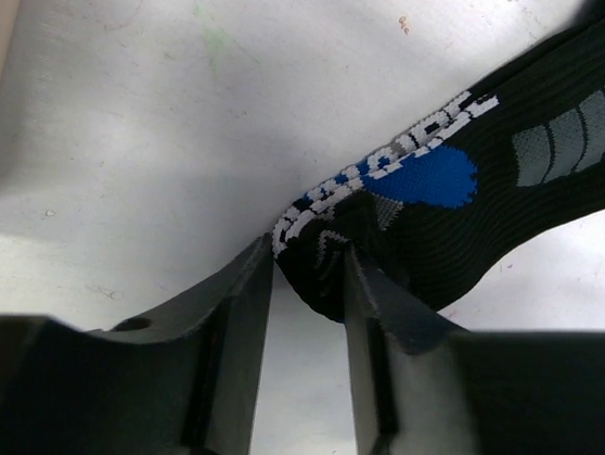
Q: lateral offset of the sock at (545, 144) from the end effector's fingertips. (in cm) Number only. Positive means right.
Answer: 9.4
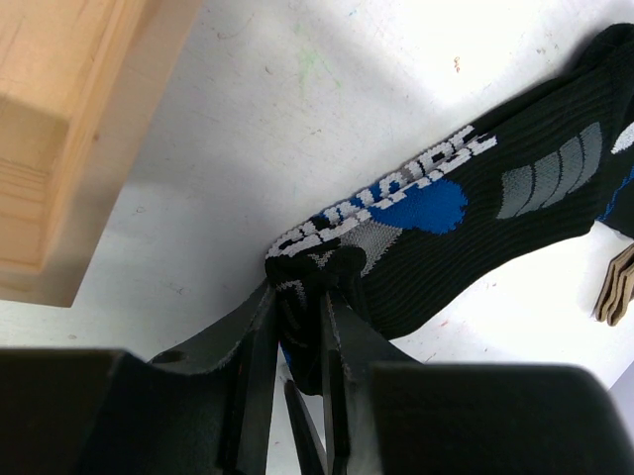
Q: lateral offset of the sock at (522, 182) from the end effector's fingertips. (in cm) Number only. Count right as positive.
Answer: 9.6
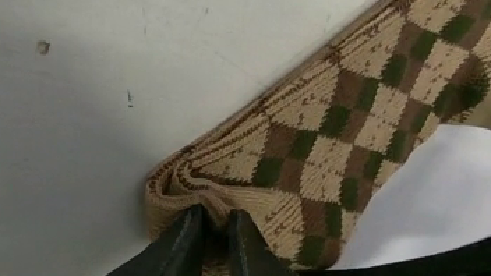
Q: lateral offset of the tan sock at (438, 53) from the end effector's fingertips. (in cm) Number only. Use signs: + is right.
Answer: 7.8
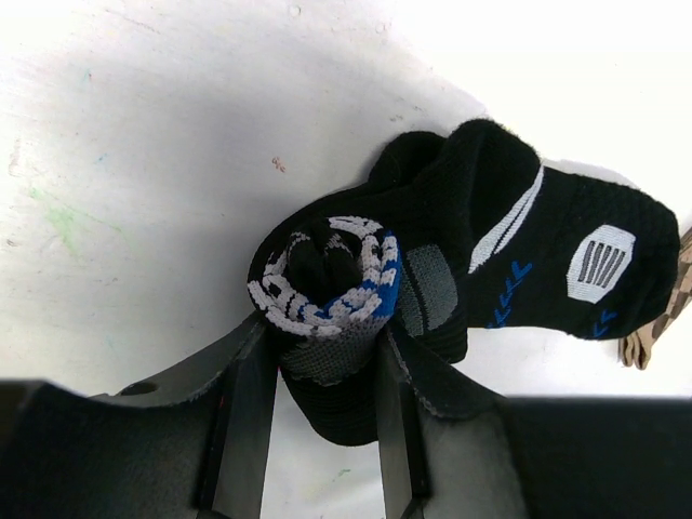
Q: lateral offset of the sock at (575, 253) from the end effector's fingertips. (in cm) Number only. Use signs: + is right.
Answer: 12.5
